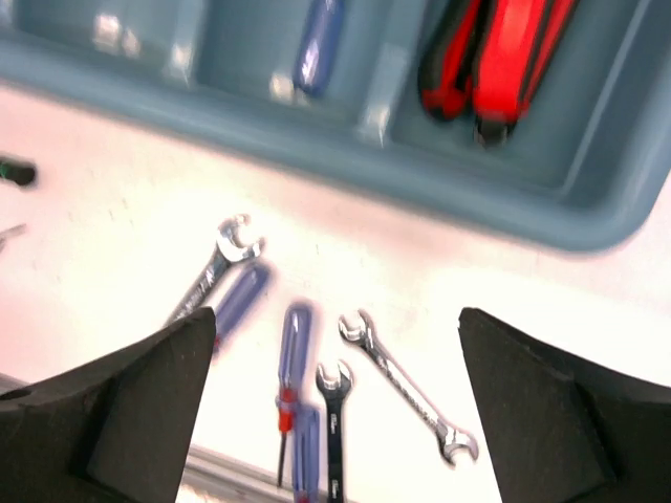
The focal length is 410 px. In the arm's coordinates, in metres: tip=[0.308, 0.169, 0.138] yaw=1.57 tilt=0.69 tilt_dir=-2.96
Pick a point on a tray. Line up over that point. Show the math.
Tray: at (566, 215)
Spot straight below the gripper: (367, 252)
Offset right in the image: about 0.100 m
Offset up in the image: about 0.033 m
Image right, in the arm's axes = (cos(yaw), sin(yaw)) = (cos(1.57), sin(1.57)) = (0.001, 1.000)
Image up, in the arm's axes = (-sin(yaw), cos(yaw)) = (-1.000, 0.001)
Move = offset right * image right + offset up * image up = 0.100 * (0.001, 1.000) + 0.033 * (-1.000, 0.001) = (-0.033, 0.100) m
Goal = tip + move = (0.308, 0.169) + (-0.033, 0.100) = (0.275, 0.269) m
Length of the move = sqrt((-0.033)^2 + 0.100^2) = 0.105 m
Lined up before moving (within 0.02 m)? 0.105 >= 0.02, so no
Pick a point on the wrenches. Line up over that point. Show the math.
Wrenches: at (405, 386)
Spot straight below the gripper: (367, 252)
Offset right in the image: about 0.028 m
Offset up in the image: about -0.102 m
Image right, in the arm's axes = (cos(yaw), sin(yaw)) = (cos(1.57), sin(1.57)) = (0.001, 1.000)
Image up, in the arm's axes = (-sin(yaw), cos(yaw)) = (-1.000, 0.001)
Move = offset right * image right + offset up * image up = 0.028 * (0.001, 1.000) + (-0.102) * (-1.000, 0.001) = (0.102, 0.028) m
Goal = tip + move = (0.308, 0.169) + (0.102, 0.028) = (0.410, 0.197) m
Length of the move = sqrt(0.102^2 + 0.028^2) = 0.106 m
Lined up before moving (within 0.02 m)? 0.106 >= 0.02, so no
